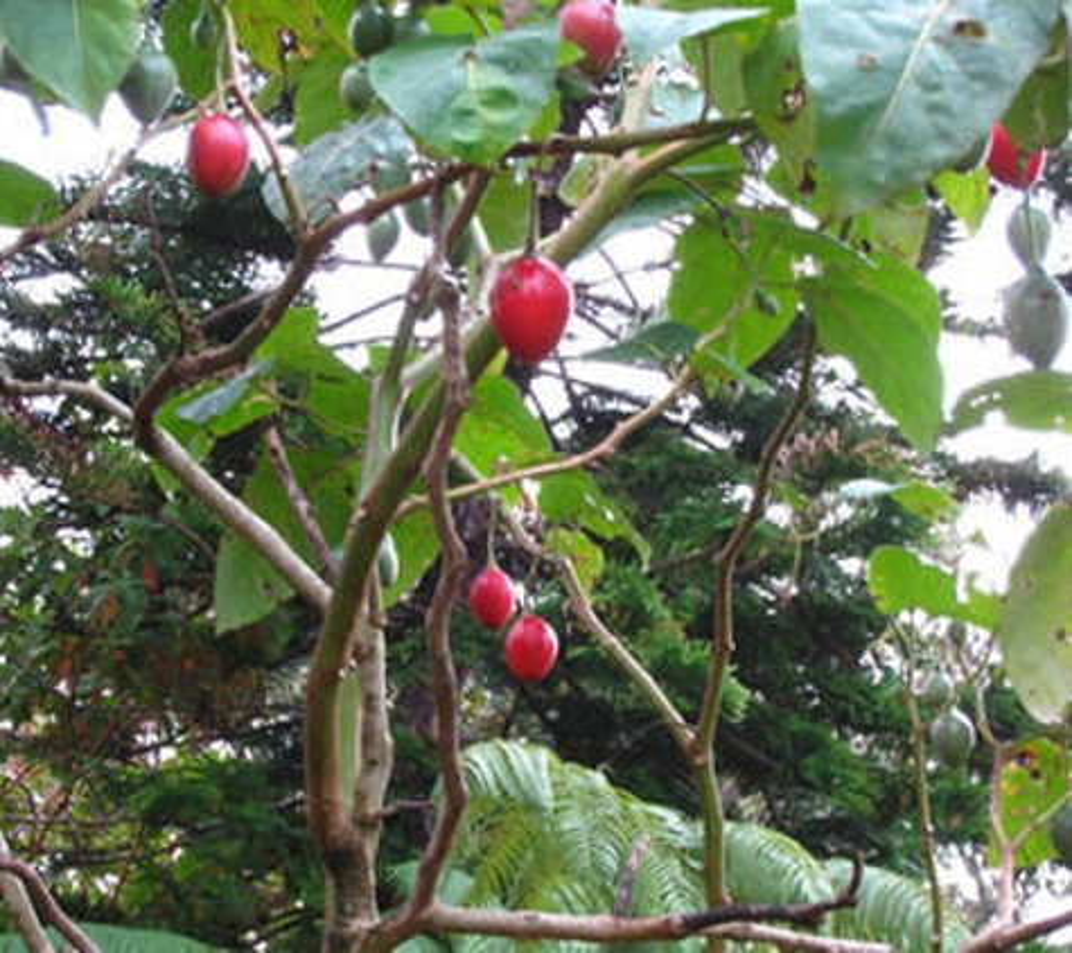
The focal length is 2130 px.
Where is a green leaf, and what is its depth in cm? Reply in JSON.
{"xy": [885, 337], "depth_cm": 138.8}
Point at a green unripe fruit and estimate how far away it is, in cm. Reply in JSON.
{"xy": [1037, 317], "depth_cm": 127.1}
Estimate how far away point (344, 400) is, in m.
1.60
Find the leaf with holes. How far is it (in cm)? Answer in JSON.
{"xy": [470, 89], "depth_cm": 104.1}
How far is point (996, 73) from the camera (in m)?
0.99
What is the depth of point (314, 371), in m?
1.55
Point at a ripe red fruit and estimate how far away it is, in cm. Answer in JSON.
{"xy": [531, 308], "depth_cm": 117.4}
